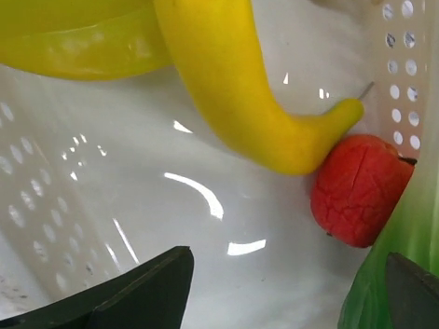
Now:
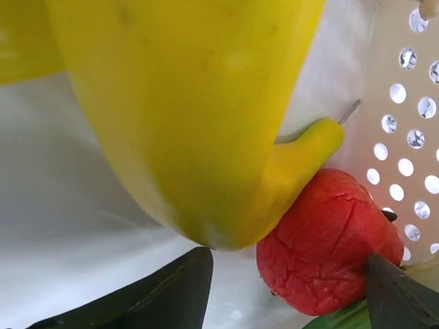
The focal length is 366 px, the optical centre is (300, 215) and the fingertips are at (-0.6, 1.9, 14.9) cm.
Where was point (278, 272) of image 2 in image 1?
[322, 211]
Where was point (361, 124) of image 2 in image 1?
[380, 100]
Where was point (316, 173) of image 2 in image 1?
[343, 136]
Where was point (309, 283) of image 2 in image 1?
[342, 213]
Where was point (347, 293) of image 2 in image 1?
[374, 219]
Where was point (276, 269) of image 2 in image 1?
[320, 210]
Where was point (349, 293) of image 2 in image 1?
[375, 218]
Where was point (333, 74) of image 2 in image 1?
[345, 72]
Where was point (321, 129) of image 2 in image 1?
[342, 104]
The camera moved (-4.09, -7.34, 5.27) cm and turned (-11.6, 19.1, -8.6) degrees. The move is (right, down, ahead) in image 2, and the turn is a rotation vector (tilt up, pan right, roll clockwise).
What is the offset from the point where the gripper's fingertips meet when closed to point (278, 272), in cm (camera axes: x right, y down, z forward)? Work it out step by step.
Match in image 1: (322, 211)
Lens distortion: small
Without the rotation = (322, 211) rotated by (11.6, -19.1, 8.6) degrees = (203, 128)
Shift in y = 128 - 272 = -144 px
Pixels from centre = 128 - 215 = -87 px
Depth = (focal length * move down - pixels from centre * move ahead) / shift = (366 * (-7.34) - (-87) * 5.27) / (-144) = (-2686.44 - (-458.49)) / (-144) = -2227.95 / (-144) = 15.5 cm
Right of the camera = (x - centre x) * depth / focal length = (278 - 300) * 15.5 / 366 = -0.9 cm
Down from the camera = (y - centre y) * depth / focal length = (272 - 215) * 15.5 / 366 = 2.4 cm
Offset = (right, down, depth) - fingertips = (-0.9, 2.4, 15.5) - (-0.6, 1.9, 14.9) = (-0.3, 0.5, 0.6) cm
Between the fingers? yes
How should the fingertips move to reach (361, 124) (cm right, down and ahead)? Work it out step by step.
Match in image 1: (380, 100)
Lens distortion: small
Without the rotation = (380, 100) rotated by (11.6, -19.1, 8.6) degrees = (281, 21)
Shift in y = 21 - 124 = -103 px
Pixels from centre = 21 - 215 = -194 px
Depth = (focal length * move down - pixels from centre * move ahead) / shift = (366 * (-7.34) - (-194) * 5.27) / (-103) = (-2686.44 - (-1022.38)) / (-103) = -1664.06 / (-103) = 16.2 cm
Right of the camera = (x - centre x) * depth / focal length = (361 - 300) * 16.2 / 366 = 2.7 cm
Down from the camera = (y - centre y) * depth / focal length = (124 - 215) * 16.2 / 366 = -4.0 cm
Offset = (right, down, depth) - fingertips = (2.7, -4.0, 16.2) - (-0.6, 1.9, 14.9) = (3.3, -5.9, 1.3) cm
Between the fingers? no
